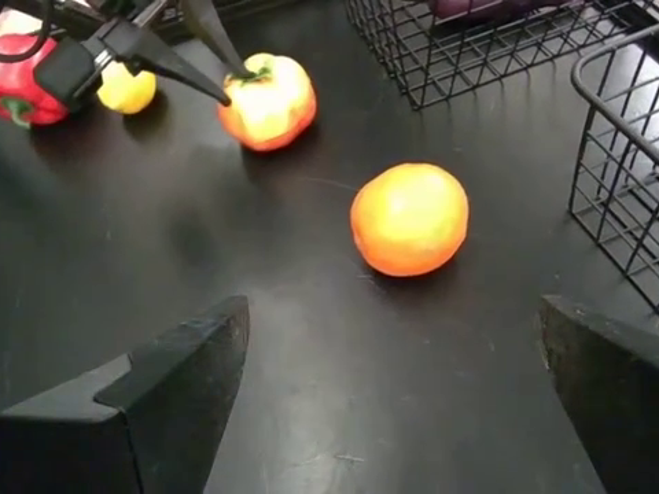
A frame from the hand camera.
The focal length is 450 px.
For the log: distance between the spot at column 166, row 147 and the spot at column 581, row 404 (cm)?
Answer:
They're about 41.8 cm apart.
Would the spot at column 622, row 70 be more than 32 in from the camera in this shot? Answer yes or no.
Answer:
no
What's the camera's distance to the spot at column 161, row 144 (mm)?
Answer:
Maybe 434 mm.
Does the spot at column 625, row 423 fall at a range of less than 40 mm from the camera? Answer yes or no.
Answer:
no
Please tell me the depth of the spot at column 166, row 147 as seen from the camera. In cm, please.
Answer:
Looks like 43.1 cm.
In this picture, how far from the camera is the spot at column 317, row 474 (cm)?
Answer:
Maybe 26.0 cm.
